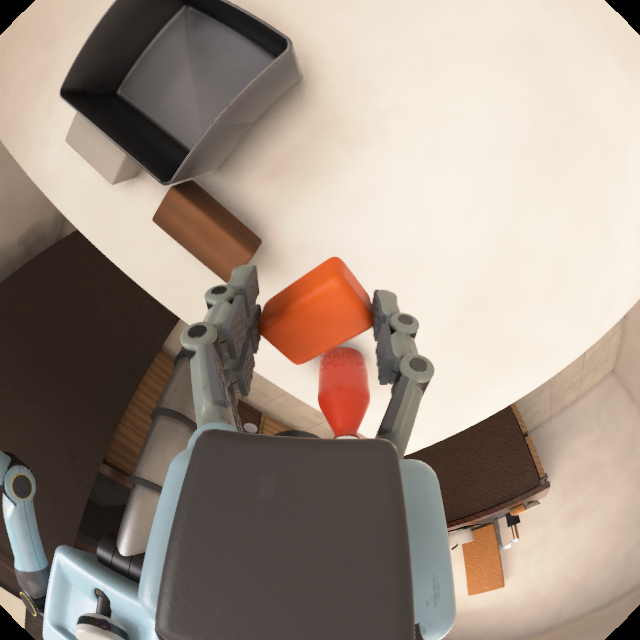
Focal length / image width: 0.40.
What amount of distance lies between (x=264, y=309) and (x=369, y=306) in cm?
6.2

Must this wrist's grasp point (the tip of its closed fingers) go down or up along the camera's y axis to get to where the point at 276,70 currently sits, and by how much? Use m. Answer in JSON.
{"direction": "up", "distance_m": 0.174}

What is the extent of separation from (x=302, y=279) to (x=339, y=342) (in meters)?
0.042

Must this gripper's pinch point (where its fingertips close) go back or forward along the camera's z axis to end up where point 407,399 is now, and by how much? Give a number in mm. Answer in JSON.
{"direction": "back", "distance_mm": 61}

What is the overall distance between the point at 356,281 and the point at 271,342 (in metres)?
0.060

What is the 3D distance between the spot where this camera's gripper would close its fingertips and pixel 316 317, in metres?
0.012

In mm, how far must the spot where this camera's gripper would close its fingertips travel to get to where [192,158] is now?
155

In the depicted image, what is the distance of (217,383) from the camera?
0.072m

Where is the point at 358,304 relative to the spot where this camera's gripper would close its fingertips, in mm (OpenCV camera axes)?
(22, 0, -15)

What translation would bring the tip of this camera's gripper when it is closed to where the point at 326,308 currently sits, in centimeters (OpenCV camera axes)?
(0.6, 0.2, -1.4)

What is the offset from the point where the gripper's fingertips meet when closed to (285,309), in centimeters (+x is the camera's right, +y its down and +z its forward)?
(-1.6, 0.2, -1.0)

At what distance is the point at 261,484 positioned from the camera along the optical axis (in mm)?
29

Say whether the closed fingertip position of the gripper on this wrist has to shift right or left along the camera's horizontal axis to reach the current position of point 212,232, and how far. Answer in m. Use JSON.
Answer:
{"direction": "left", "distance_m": 0.108}

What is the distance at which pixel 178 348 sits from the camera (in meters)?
1.455

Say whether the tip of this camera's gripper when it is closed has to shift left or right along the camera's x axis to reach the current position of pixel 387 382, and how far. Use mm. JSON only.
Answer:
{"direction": "right", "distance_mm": 33}

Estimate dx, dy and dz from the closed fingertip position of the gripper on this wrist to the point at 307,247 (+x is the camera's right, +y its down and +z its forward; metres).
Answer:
(-0.012, -0.080, 0.156)

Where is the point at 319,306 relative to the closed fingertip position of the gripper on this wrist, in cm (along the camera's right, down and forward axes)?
(0.2, 0.1, -1.5)

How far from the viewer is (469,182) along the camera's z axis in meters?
0.239

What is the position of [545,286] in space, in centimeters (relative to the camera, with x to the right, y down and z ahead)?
(37.9, -5.6, 31.4)

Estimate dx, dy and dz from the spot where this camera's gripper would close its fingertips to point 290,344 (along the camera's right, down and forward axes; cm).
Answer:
(-1.4, 2.1, 0.1)
